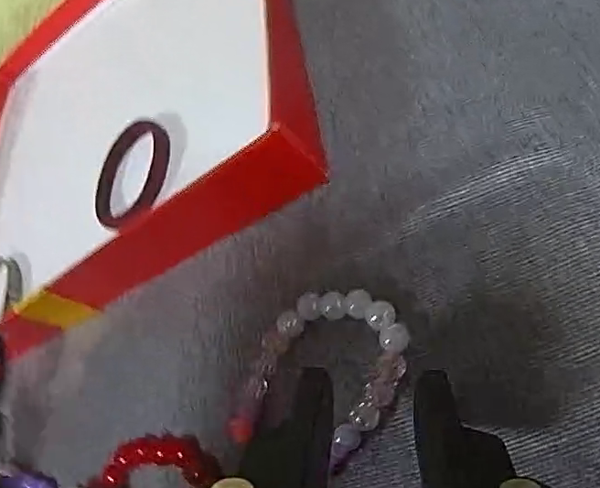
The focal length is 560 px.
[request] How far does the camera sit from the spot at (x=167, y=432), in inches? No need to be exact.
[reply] 7
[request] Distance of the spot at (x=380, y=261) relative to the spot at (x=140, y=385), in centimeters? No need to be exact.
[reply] 10
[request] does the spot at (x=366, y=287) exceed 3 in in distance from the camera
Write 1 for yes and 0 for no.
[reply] 1
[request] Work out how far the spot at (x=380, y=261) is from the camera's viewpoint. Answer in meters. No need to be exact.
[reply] 0.16
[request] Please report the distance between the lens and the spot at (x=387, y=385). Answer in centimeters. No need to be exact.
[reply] 14
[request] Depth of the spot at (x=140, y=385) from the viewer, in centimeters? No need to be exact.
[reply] 20
